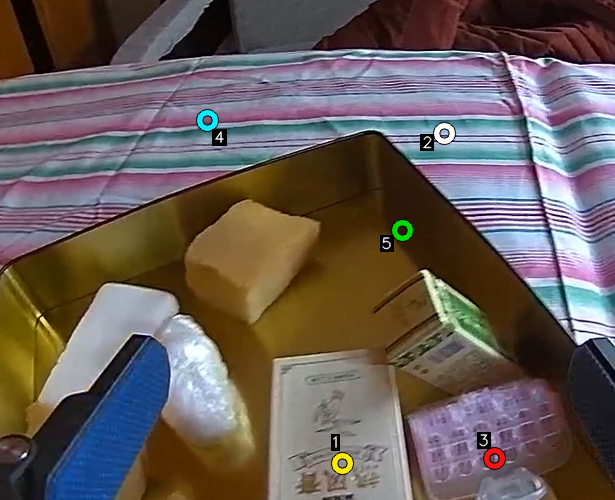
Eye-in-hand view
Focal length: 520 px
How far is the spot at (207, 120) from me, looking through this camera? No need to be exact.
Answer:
482 millimeters.
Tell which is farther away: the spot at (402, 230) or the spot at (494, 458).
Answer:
The spot at (402, 230).
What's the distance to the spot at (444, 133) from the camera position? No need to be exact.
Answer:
406 millimeters.
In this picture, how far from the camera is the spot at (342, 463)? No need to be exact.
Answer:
182 millimeters.
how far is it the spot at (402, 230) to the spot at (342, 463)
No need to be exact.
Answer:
188 millimeters.
